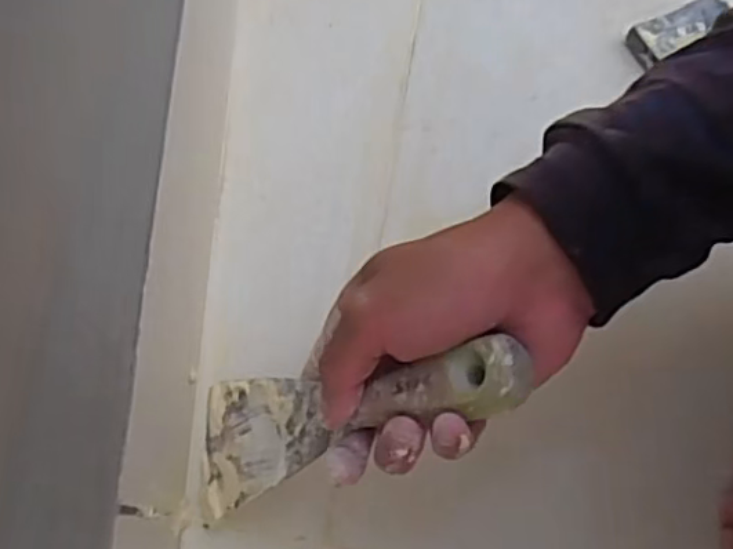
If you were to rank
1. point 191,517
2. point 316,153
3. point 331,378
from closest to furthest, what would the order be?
1. point 331,378
2. point 191,517
3. point 316,153

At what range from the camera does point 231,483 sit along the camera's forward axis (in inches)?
16.06

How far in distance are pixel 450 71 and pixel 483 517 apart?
279mm

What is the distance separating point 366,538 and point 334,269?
154mm

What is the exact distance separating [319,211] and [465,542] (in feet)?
0.68

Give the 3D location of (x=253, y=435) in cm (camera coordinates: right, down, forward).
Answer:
(-5.8, 8.2, 40.6)

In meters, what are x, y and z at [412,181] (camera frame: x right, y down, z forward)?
(0.028, -0.057, 0.494)

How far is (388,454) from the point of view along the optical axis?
1.055 feet

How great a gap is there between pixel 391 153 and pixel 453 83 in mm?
67

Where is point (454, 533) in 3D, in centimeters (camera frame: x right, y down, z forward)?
(4.7, 13.8, 42.9)

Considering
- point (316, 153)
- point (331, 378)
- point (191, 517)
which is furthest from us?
point (316, 153)

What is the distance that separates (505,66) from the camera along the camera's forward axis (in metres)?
0.53

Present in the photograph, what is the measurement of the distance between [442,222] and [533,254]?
0.20 metres

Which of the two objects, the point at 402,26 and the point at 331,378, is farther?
the point at 402,26

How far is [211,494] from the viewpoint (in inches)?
16.38

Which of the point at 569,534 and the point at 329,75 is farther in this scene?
the point at 329,75

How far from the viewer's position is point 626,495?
0.43m

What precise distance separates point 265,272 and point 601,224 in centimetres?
23.2

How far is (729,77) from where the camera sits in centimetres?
29.7

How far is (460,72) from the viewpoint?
0.52 m

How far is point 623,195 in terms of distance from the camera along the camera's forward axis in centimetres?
29.2

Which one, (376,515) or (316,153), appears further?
(316,153)

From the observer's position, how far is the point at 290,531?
42.4 centimetres
